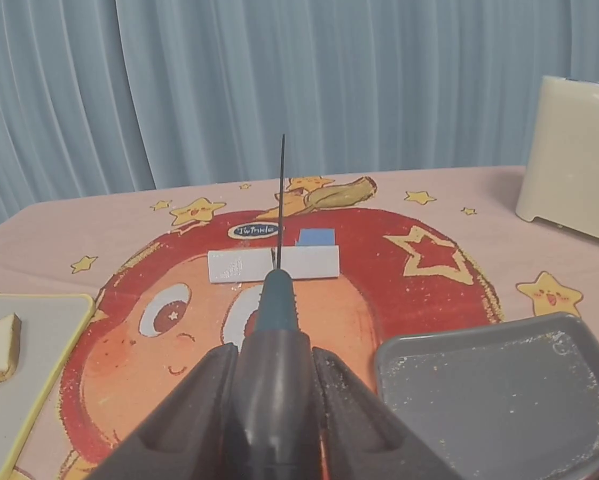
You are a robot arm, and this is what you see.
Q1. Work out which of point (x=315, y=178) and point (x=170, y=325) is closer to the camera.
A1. Point (x=170, y=325) sits closer.

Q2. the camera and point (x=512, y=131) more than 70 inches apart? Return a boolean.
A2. False

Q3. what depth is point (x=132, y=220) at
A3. That's 14.7 inches.

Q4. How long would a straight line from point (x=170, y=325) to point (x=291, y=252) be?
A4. Roughly 4.6 inches in a straight line.

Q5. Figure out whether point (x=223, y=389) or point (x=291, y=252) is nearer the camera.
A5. Point (x=223, y=389) is closer.

